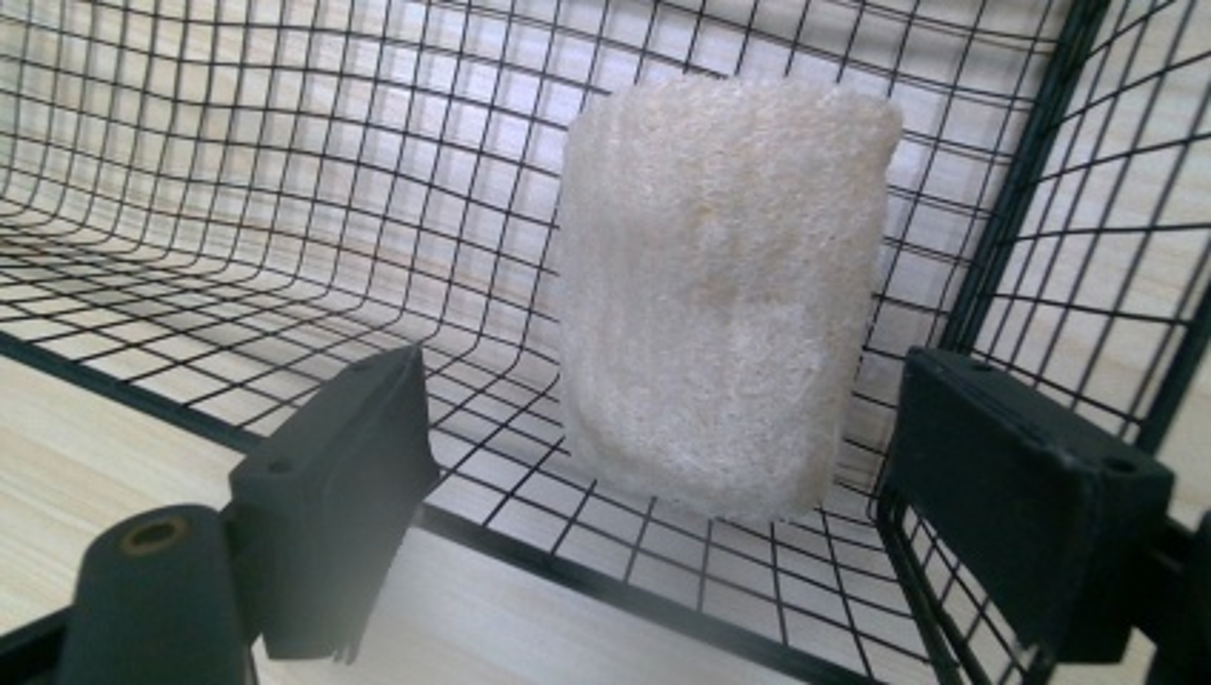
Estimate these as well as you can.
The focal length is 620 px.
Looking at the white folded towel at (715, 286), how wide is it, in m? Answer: roughly 0.061 m
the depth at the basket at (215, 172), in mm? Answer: roughly 206 mm
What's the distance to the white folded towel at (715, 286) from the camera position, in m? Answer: roughly 0.107 m
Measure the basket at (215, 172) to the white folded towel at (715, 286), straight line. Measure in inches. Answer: roughly 7.3 in
